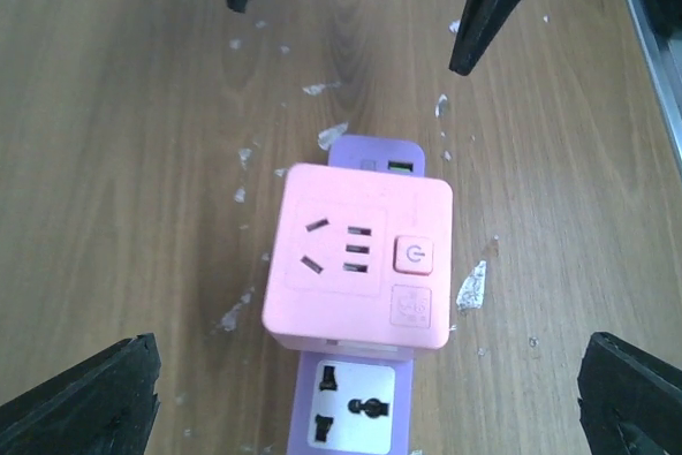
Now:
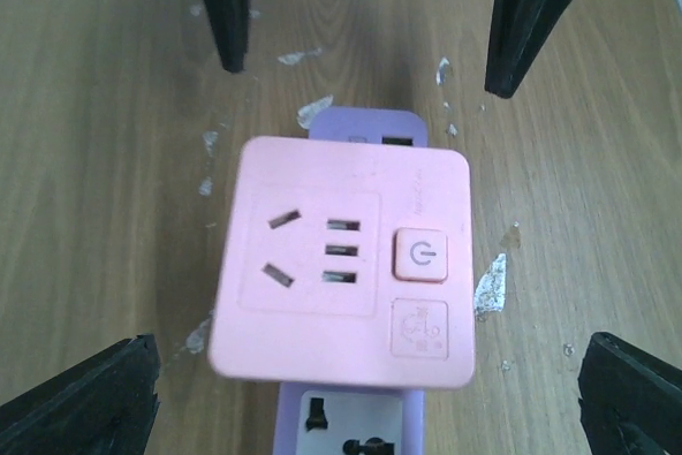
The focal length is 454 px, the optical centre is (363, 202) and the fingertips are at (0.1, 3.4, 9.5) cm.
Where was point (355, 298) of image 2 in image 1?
[365, 283]
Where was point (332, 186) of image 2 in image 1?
[352, 202]
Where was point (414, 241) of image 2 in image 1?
[409, 244]
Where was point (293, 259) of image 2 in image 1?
[322, 254]
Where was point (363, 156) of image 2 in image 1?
[375, 181]
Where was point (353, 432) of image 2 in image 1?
[356, 393]
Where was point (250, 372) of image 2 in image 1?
[290, 331]
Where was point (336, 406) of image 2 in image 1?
[344, 372]
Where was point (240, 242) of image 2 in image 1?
[285, 240]
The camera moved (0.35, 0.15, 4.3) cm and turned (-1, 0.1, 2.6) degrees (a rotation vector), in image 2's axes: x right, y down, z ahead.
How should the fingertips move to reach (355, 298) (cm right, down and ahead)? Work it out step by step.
Same point in image 1: (365, 283)
Lens distortion: small
Without the rotation = (365, 283) rotated by (1, -0.1, -2.6) degrees = (368, 275)
Shift in y = 275 − 298 = -23 px
Pixels from centre = 275 − 202 = 73 px
Depth = (focal length × move down − pixels from centre × move ahead) / shift = (454 × 0.15 − 73 × 4.3) / (-23) = (68.1 − 313.9) / (-23) = -245.8 / (-23) = 10.7 cm
Right of the camera = (x − centre x) × depth / focal length = (355 − 363) × 10.7 / 454 = -0.2 cm
Down from the camera = (y − centre y) × depth / focal length = (298 − 202) × 10.7 / 454 = 2.3 cm
Offset = (right, down, depth) − fingertips = (-0.2, 2.3, 10.7) − (0.1, 3.4, 9.5) = (-0.3, -1.1, 1.2) cm
Would closing now pinch that exact spot? no
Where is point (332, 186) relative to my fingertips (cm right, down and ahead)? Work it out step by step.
Same point in image 1: (352, 202)
Lens distortion: small
Without the rotation = (352, 202) rotated by (1, -0.1, -2.6) degrees = (351, 195)
Shift in x = 351 − 332 = 19 px
Pixels from centre = 351 − 363 = -12 px
Depth = (focal length × move right − pixels from centre × move ahead) / shift = (454 × 0.35 − (-12) × 4.3) / 19 = (158.9 − (-51.6)) / 19 = 210.5 / 19 = 11.1 cm
Right of the camera = (x − centre x) × depth / focal length = (332 − 363) × 11.1 / 454 = -0.8 cm
Down from the camera = (y − centre y) × depth / focal length = (186 − 202) × 11.1 / 454 = -0.4 cm
Offset = (right, down, depth) − fingertips = (-0.8, -0.4, 11.1) − (0.1, 3.4, 9.5) = (-0.9, -3.8, 1.6) cm
Would closing now pinch that exact spot? no
